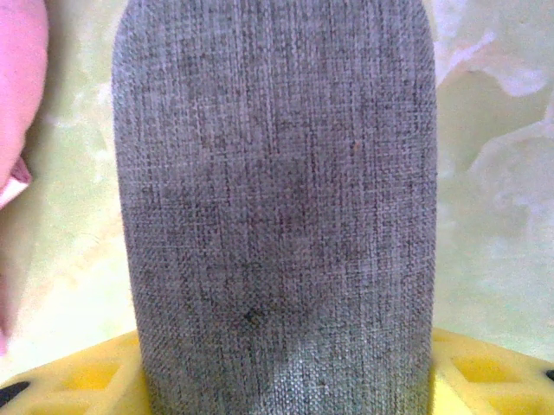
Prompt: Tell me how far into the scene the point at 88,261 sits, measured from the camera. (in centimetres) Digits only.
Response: 15.3

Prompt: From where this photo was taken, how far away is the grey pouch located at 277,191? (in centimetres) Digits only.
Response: 5.7

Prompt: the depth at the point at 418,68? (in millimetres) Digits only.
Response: 56

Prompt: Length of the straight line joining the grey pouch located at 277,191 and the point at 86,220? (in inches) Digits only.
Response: 5.1

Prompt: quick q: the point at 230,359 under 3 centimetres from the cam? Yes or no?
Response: No

